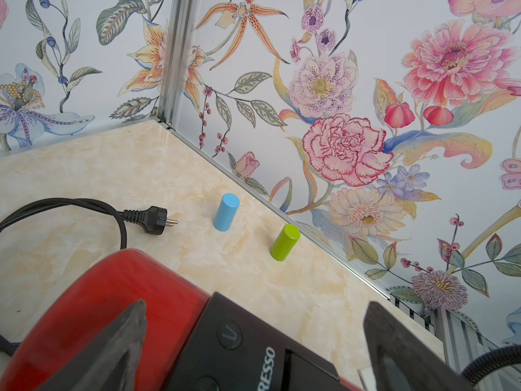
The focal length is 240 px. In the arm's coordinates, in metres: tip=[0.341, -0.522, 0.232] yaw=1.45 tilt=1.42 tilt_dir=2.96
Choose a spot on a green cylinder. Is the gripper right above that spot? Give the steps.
Green cylinder: pixel (289, 235)
Going straight down, the gripper lands at: (240, 338)
Offset right in the image ≈ 0.120 m
Offset up in the image ≈ 0.213 m
Image right, in the arm's axes = (cos(yaw), sin(yaw)) = (cos(1.45), sin(1.45)) = (0.121, 0.993)
Image up, in the arm's axes = (-sin(yaw), cos(yaw)) = (-0.993, 0.121)
Move = offset right × image right + offset up × image up = 0.120 × (0.121, 0.993) + 0.213 × (-0.993, 0.121) = (-0.197, 0.145) m
Goal = tip + move = (0.341, -0.522) + (-0.197, 0.145) = (0.144, -0.377) m
Length of the move = √((-0.197)² + 0.145²) = 0.245 m
Lined up (within 0.02 m)? 0.245 ≥ 0.02, so no
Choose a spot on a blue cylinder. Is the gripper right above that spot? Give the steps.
Blue cylinder: pixel (229, 204)
Going straight down, the gripper lands at: (240, 338)
Offset right in the image ≈ 0.018 m (measured parallel to the ground, though from here the point appears left of the landing spot)
Offset up in the image ≈ 0.239 m
Image right, in the arm's axes = (cos(yaw), sin(yaw)) = (cos(1.45), sin(1.45)) = (0.121, 0.993)
Image up, in the arm's axes = (-sin(yaw), cos(yaw)) = (-0.993, 0.121)
Move = offset right × image right + offset up × image up = 0.018 × (0.121, 0.993) + 0.239 × (-0.993, 0.121) = (-0.235, 0.047) m
Goal = tip + move = (0.341, -0.522) + (-0.235, 0.047) = (0.106, -0.475) m
Length of the move = √((-0.235)² + 0.047²) = 0.240 m
Lined up (within 0.02 m)? 0.240 ≥ 0.02, so no
